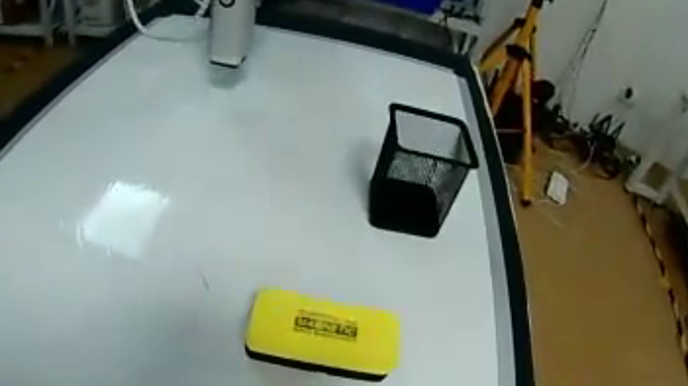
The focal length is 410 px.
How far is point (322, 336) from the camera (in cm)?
28.4
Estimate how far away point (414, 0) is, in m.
1.63
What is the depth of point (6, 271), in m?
0.30
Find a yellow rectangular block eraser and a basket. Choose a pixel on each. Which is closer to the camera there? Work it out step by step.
Yellow rectangular block eraser: at (294, 330), depth ≈ 28.6 cm
Basket: at (426, 161), depth ≈ 32.9 cm
Comparison: 28.6 < 32.9
Closer: yellow rectangular block eraser
